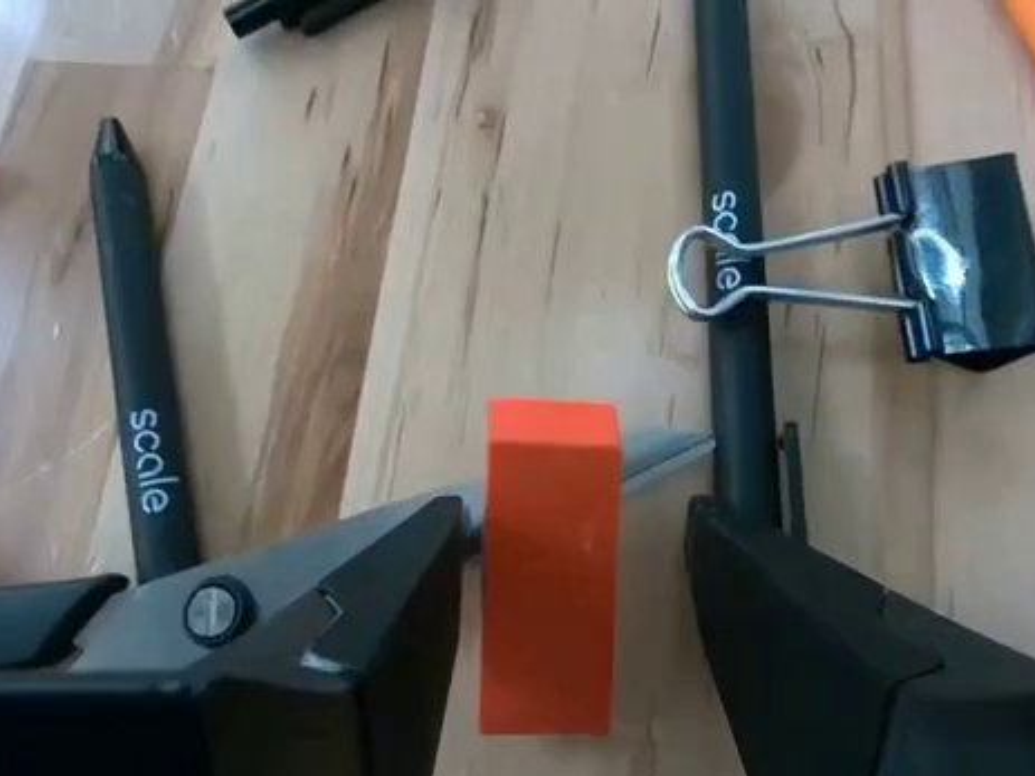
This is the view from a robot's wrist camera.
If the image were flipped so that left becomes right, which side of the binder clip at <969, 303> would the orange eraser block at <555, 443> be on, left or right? Right.
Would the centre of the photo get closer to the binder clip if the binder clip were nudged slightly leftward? Yes.
